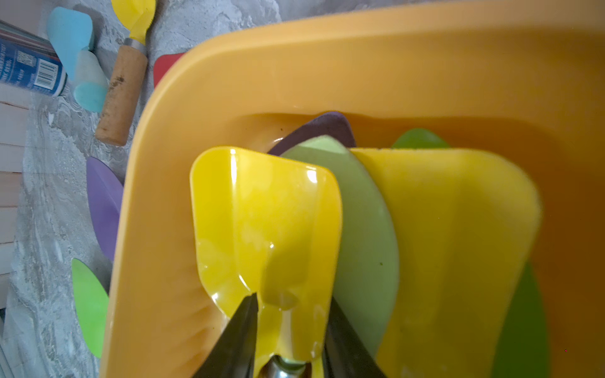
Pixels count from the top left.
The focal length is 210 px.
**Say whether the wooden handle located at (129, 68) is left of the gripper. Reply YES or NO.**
YES

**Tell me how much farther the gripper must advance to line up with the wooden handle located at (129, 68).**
142 millimeters

